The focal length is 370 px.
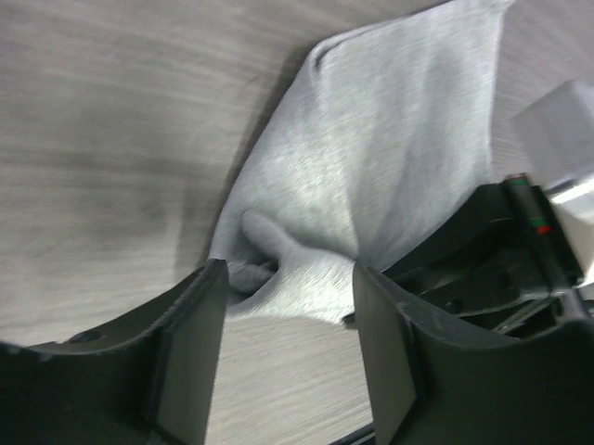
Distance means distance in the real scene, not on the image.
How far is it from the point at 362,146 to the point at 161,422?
0.18 metres

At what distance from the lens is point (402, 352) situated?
0.271 feet

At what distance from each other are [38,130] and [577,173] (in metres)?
0.18

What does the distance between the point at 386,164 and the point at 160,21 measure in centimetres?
15.6

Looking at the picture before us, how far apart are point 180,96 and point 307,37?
0.07m

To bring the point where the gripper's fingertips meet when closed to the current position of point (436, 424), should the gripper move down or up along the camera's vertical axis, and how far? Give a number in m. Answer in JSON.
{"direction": "down", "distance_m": 0.020}

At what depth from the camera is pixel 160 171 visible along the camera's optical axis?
0.511 feet

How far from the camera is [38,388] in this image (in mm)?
44

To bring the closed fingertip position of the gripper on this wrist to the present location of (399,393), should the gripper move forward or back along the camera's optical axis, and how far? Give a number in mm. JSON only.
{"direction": "back", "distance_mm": 64}

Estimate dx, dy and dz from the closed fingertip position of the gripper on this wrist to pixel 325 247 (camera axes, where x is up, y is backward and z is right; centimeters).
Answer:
(0.4, -7.7, 2.0)

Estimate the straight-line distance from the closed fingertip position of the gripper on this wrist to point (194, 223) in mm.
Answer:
54

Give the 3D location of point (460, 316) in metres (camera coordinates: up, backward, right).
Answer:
(-0.046, -0.179, 0.081)

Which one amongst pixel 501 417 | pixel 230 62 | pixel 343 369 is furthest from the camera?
pixel 343 369

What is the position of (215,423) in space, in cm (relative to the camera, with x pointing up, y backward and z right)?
(-12.2, -22.3, -5.1)

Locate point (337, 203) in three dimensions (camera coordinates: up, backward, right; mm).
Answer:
(13, -220, 24)

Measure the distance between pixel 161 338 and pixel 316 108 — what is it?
0.15m

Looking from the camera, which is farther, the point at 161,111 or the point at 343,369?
the point at 343,369

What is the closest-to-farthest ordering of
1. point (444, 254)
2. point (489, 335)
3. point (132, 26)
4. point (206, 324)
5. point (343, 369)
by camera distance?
point (489, 335) < point (206, 324) < point (132, 26) < point (444, 254) < point (343, 369)

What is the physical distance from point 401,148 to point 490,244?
0.298 ft

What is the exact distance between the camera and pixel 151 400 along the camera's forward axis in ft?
0.23

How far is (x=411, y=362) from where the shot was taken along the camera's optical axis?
77 millimetres

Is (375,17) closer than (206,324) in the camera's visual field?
No

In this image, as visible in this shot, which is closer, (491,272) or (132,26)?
(132,26)

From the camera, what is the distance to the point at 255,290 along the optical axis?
0.18 m

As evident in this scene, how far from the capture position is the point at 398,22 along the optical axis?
0.20 m

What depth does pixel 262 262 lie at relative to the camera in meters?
0.19

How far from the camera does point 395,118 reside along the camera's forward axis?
231 millimetres
